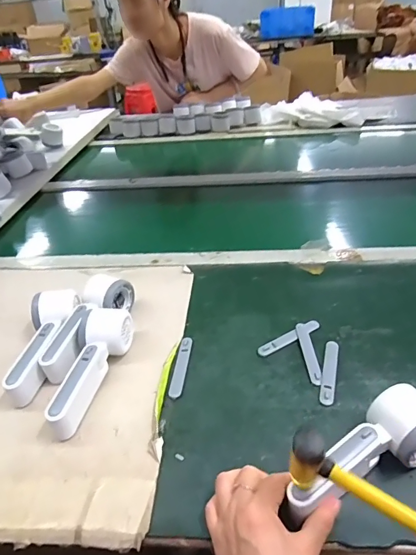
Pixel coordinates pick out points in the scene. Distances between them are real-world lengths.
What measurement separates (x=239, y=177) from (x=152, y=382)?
69.0 centimetres

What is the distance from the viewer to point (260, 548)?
11.36 inches

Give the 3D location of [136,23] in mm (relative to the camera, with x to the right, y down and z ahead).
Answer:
(-233, -824, 1292)

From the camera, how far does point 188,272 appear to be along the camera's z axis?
2.121ft

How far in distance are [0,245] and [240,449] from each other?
680 millimetres

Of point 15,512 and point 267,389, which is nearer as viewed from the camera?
point 15,512

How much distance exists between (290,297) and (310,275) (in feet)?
0.210

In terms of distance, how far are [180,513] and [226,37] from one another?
1454mm

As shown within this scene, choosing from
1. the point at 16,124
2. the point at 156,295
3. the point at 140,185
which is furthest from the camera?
the point at 16,124

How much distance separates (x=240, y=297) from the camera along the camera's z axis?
1.935 ft

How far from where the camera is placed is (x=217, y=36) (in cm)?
138.5

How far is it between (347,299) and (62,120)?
4.338 feet

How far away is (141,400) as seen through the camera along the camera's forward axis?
0.455m

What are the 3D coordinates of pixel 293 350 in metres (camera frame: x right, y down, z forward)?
(0.108, 0.092, 0.500)

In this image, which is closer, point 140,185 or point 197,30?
point 140,185

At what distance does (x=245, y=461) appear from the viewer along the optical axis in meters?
0.394

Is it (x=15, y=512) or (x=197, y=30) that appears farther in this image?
(x=197, y=30)

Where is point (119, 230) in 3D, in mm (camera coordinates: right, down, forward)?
(-365, -192, 1643)

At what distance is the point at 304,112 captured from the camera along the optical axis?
4.180 ft

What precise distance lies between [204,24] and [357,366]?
51.53 inches

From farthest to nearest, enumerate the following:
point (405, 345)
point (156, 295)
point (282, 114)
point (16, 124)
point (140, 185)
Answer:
point (282, 114) → point (16, 124) → point (140, 185) → point (156, 295) → point (405, 345)

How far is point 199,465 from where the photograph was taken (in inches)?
15.53

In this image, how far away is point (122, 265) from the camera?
0.677 metres
